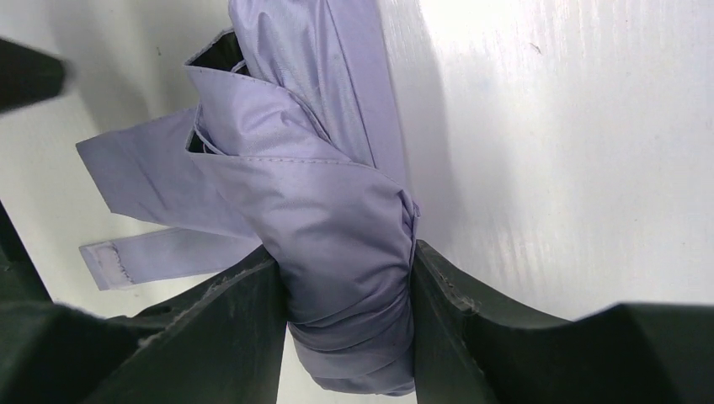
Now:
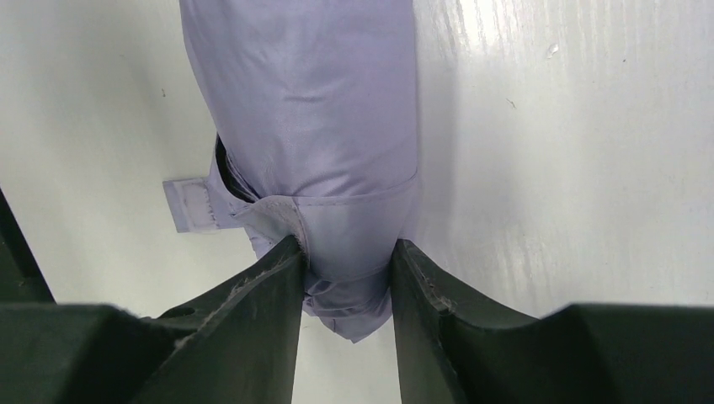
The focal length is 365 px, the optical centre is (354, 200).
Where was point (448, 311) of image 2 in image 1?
on the gripper
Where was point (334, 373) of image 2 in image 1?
hidden
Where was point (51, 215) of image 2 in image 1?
[37, 191]
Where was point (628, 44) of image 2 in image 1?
out of view
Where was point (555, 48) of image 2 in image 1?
out of view
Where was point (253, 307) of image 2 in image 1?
on the gripper
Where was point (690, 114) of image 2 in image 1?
out of view
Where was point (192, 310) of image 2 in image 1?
on the gripper
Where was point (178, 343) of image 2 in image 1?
on the gripper
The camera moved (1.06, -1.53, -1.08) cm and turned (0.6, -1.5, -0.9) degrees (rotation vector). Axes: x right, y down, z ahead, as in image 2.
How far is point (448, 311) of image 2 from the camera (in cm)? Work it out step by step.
Same point in image 1: it moves with the camera, so can't triangulate
Depth ≈ 7.2 cm
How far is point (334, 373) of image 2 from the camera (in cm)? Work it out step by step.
Same point in image 1: hidden, so can't triangulate
Depth ≈ 21.0 cm
